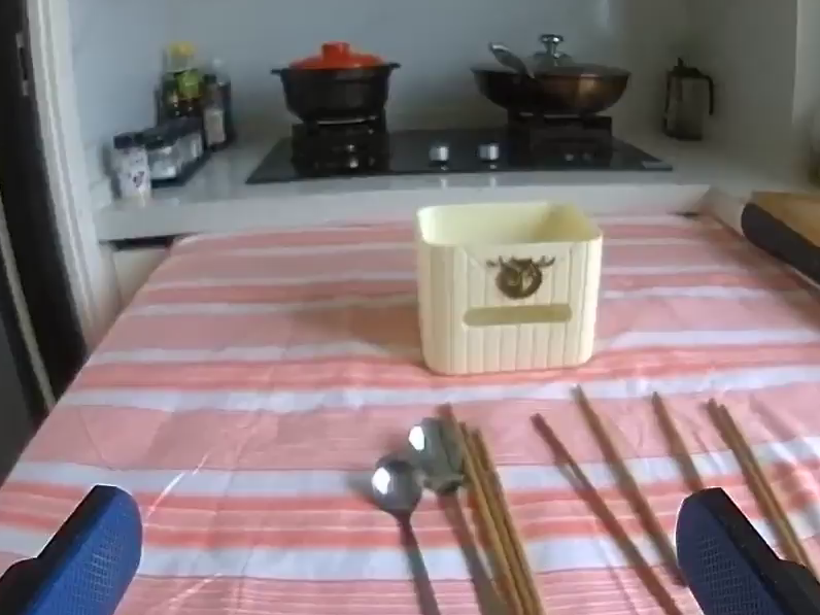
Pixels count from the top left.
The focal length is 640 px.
the cream utensil holder seen at x=506, y=277_width = 16.0 centimeters.
3D distance between the spoon seen at x=398, y=486 and the cream utensil holder seen at x=506, y=277 = 20.8 centimeters.
